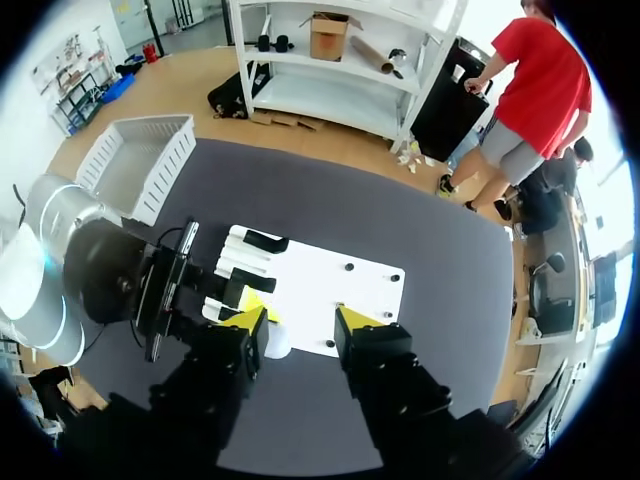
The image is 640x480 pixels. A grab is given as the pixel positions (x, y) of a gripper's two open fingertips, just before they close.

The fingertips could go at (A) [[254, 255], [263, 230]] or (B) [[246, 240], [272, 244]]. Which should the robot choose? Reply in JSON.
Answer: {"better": "A", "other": "finger_hits_object"}

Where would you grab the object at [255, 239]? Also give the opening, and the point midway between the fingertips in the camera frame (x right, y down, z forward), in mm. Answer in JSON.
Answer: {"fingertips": [[263, 258], [271, 232]], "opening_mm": 42, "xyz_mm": [-61, 19, 318]}

